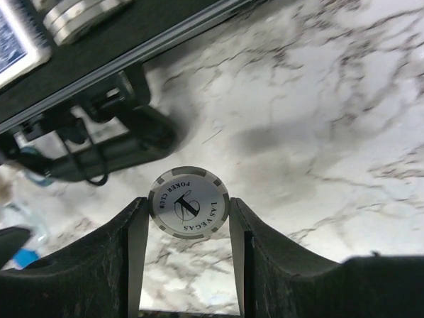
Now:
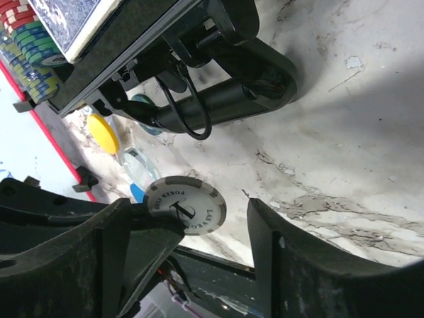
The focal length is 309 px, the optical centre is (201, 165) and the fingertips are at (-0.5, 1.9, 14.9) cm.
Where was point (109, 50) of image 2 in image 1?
[11, 105]
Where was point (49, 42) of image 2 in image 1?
out of view
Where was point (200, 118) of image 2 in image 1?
[97, 167]
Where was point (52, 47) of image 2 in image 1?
out of view
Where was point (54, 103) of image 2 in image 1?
out of view
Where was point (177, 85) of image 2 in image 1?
[76, 138]
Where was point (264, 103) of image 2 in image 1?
[155, 153]
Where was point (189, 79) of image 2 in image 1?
[87, 133]
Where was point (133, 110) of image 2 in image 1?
[26, 161]
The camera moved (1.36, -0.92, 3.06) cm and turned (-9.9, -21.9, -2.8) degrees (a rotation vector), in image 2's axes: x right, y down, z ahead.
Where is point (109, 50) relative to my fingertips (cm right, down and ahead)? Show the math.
Same point in image 1: (11, 105)
Lens distortion: small
With the camera's turn undone = (11, 105) rotated by (9.9, 21.9, 2.8) degrees = (147, 53)
Parallax in x = 147 - 109 = 38 px
Pixels from centre = 147 - 201 = -54 px
Depth = (focal length × move right - pixels from centre × move ahead) / parallax = (309 × 1.36 - (-54) × 3.06) / 38 = (420.24 - (-165.24)) / 38 = 585.48 / 38 = 15.4 cm
Right of the camera = (x - centre x) × depth / focal length = (109 - 201) × 15.4 / 309 = -4.6 cm
Down from the camera = (y - centre y) × depth / focal length = (50 - 165) × 15.4 / 309 = -5.7 cm
Offset = (right, down, depth) - fingertips = (-4.6, -5.7, 15.4) - (-0.5, 1.9, 14.9) = (-4.1, -7.6, 0.5) cm
Is that point where the fingertips would close? no
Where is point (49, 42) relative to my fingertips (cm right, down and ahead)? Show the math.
Same point in image 1: out of view, so can't triangulate
Depth by eye ≈ 19.2 cm
Right of the camera = (x - centre x) × depth / focal length = (49 - 201) × 19.2 / 309 = -9.4 cm
Down from the camera = (y - centre y) × depth / focal length = (42 - 165) × 19.2 / 309 = -7.6 cm
Offset = (right, down, depth) - fingertips = (-9.4, -7.6, 19.2) - (-0.5, 1.9, 14.9) = (-8.9, -9.5, 4.3) cm
Is that point where the fingertips would close? no
